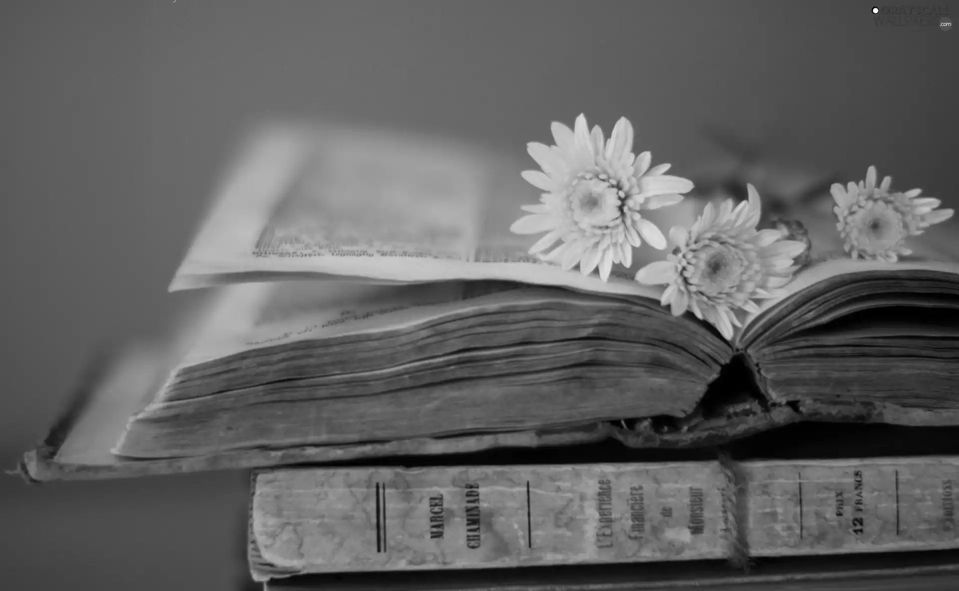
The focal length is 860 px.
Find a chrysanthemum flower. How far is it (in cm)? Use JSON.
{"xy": [595, 197], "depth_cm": 17.8}
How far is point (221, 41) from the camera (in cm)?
23.2
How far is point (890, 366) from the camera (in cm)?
18.1
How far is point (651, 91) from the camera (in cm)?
24.8
